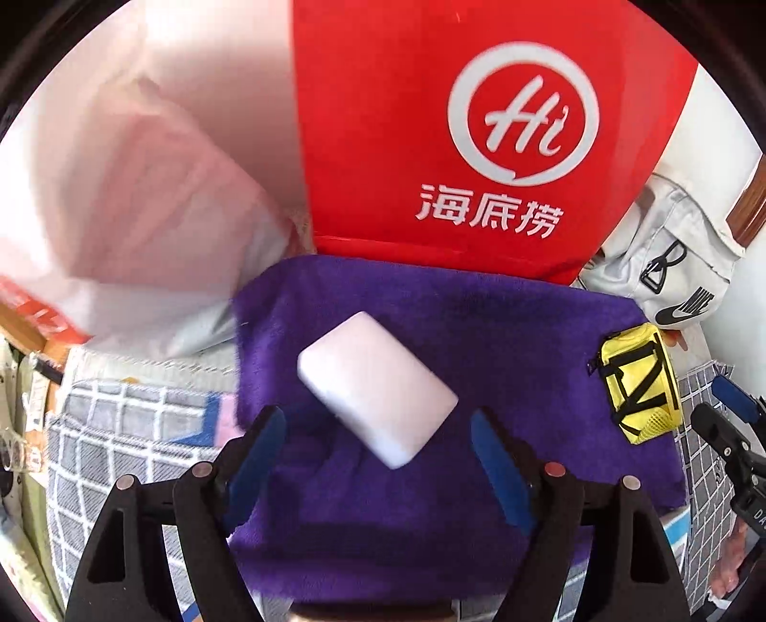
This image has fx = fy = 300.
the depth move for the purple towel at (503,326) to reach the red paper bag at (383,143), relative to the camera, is closer
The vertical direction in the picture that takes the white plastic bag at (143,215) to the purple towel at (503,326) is down.
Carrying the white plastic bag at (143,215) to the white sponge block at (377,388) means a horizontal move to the right in the frame.
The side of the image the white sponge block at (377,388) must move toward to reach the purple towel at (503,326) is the right.
